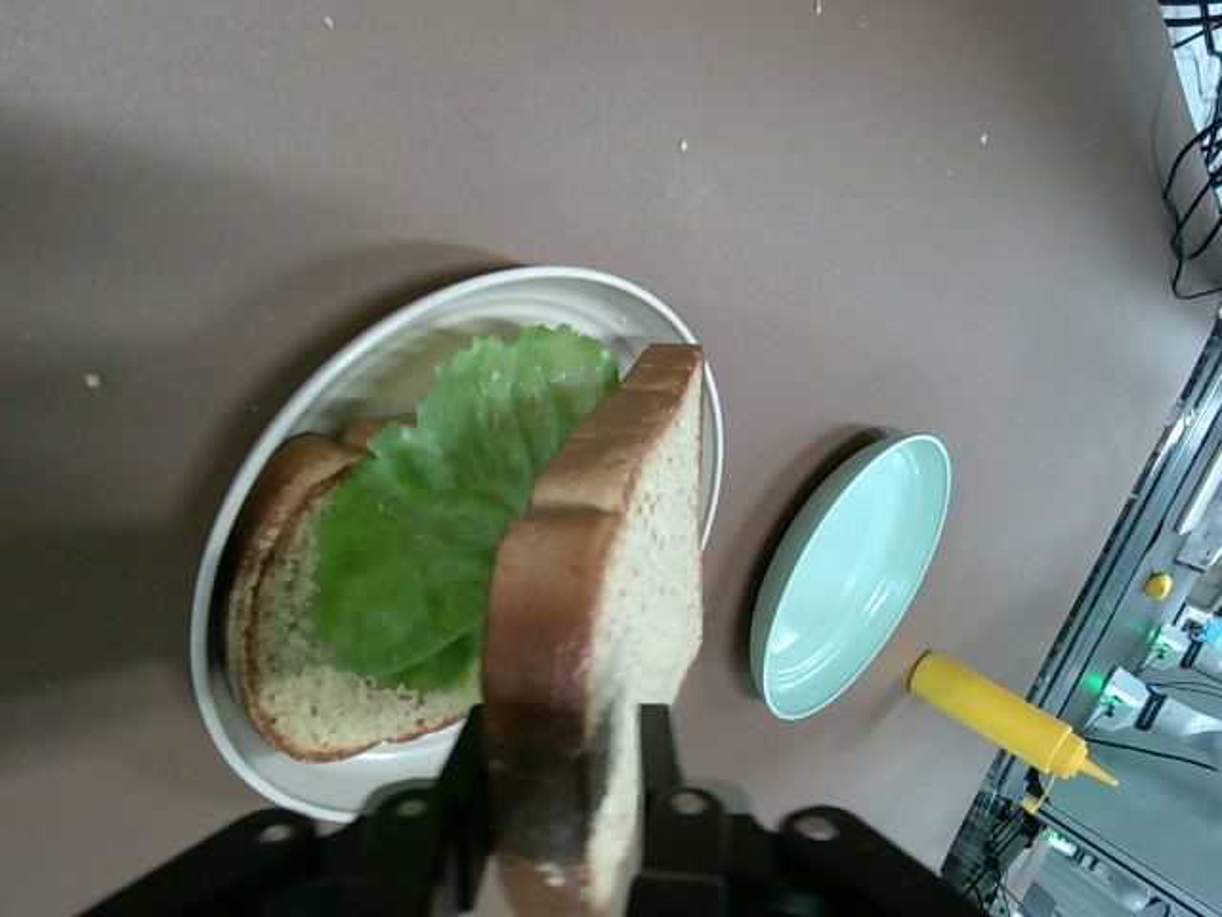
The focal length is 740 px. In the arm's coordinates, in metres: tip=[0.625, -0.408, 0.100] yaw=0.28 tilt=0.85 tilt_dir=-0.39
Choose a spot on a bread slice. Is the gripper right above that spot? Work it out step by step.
Bread slice: pixel (596, 610)
Spot straight below the gripper: (450, 626)
Error right in the picture ≈ -0.006 m, after correcting for the viewing angle (in raw pixels, the point is right of the landing spot)
Error up in the picture ≈ 0.059 m
Picture right, in the arm's axes = (cos(yaw), sin(yaw)) = (cos(0.28), sin(0.28)) = (0.961, 0.276)
Picture up, in the arm's axes = (-sin(yaw), cos(yaw)) = (-0.276, 0.961)
Move = error right · picture right + error up · picture up = -0.006 · (0.961, 0.276) + 0.059 · (-0.276, 0.961) = (-0.022, 0.055) m
New position = tip + move = (0.625, -0.408) + (-0.022, 0.055) = (0.603, -0.353) m
Distance to move = √((-0.022)² + 0.055²) = 0.059 m
Lined up (within 0.02 m)? 0.059 ≥ 0.02, so no
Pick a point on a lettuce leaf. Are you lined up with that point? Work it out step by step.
Lettuce leaf: pixel (413, 526)
Spot straight below the gripper: (450, 626)
Error right in the picture ≈ 0.002 m
Error up in the picture ≈ 0.024 m
Picture right, in the arm's axes = (cos(yaw), sin(yaw)) = (cos(0.28), sin(0.28)) = (0.961, 0.276)
Picture up, in the arm's axes = (-sin(yaw), cos(yaw)) = (-0.276, 0.961)
Move = error right · picture right + error up · picture up = 0.002 · (0.961, 0.276) + 0.024 · (-0.276, 0.961) = (-0.005, 0.024) m
New position = tip + move = (0.625, -0.408) + (-0.005, 0.024) = (0.620, -0.384) m
Distance to move = √((-0.005)² + 0.024²) = 0.025 m
Lined up (within 0.02 m)? 0.025 ≥ 0.02, so no
